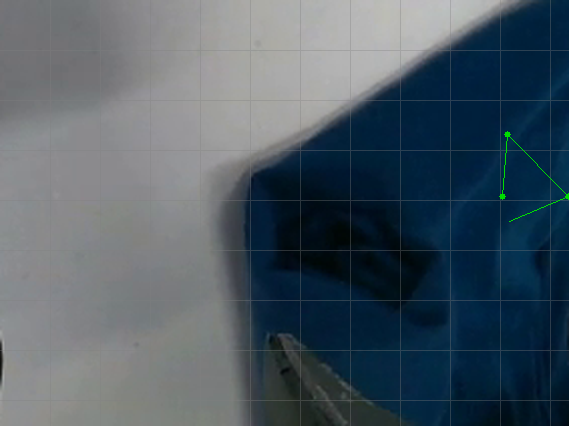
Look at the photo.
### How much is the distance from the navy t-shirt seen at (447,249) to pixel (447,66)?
6.2 cm.

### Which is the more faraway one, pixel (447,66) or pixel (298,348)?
Pixel (447,66).

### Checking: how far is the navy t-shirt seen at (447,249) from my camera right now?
27.9 cm.

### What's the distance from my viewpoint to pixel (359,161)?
24.3 cm.

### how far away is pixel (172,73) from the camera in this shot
20.9 cm.

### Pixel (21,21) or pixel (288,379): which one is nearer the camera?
Pixel (288,379).

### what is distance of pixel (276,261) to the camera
24.5 cm.

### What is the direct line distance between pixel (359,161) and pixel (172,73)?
6.6 cm.

